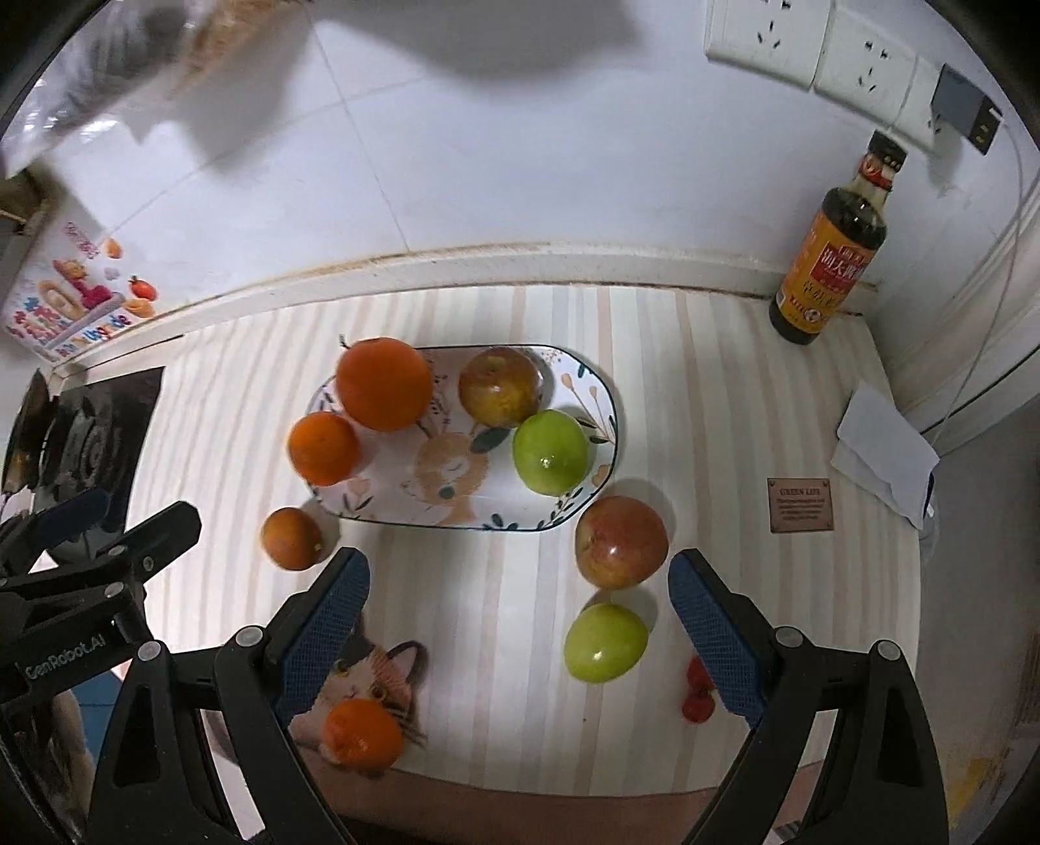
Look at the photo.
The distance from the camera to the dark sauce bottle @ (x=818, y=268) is 249 millimeters.
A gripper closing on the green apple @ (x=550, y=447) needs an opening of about 53 millimeters.
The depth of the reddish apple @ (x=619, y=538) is 242 millimeters.
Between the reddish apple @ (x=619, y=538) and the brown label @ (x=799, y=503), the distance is 187 millimeters.
